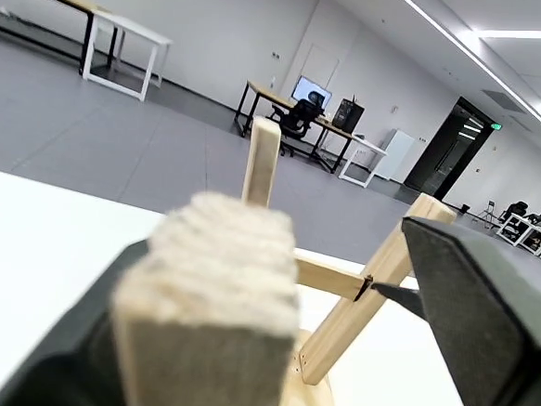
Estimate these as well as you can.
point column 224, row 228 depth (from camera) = 7.3 cm
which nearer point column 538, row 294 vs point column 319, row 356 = point column 538, row 294
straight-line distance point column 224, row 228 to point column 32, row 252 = 35.0 cm
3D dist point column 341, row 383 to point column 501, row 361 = 35.0 cm
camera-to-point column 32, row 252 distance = 31.8 cm
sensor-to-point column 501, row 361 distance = 4.7 cm
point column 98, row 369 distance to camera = 4.5 cm
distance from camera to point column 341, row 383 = 33.5 cm
